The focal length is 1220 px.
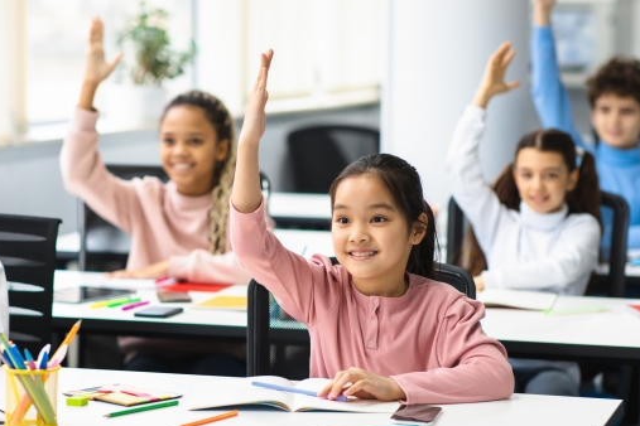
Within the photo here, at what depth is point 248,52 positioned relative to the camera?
6553 mm

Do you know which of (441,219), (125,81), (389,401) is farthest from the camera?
(125,81)

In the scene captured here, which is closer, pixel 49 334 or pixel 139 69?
pixel 49 334

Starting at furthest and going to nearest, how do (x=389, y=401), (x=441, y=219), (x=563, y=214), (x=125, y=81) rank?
(x=125, y=81), (x=441, y=219), (x=563, y=214), (x=389, y=401)

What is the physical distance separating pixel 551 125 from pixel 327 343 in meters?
2.80

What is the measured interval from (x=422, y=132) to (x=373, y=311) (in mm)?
2756

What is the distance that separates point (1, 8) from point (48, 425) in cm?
276

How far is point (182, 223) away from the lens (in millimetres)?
3912

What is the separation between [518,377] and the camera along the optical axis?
3.40m

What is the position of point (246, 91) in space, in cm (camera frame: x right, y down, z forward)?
(-39, -65, 649)

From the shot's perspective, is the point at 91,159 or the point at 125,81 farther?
the point at 125,81

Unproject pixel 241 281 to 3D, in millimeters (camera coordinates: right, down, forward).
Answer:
(-237, 208, 3702)

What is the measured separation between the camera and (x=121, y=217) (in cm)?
391

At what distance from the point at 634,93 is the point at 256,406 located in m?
3.01

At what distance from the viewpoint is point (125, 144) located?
5.51 metres

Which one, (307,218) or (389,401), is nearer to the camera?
(389,401)

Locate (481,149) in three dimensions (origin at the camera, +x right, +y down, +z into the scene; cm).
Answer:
(67, -27, 513)

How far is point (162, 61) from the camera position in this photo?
5.61 meters

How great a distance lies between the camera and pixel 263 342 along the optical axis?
2.60 m

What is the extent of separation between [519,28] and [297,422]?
3.32 m

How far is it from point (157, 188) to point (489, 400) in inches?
74.8

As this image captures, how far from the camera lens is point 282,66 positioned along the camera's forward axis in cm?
708

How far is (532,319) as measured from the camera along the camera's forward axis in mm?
3202
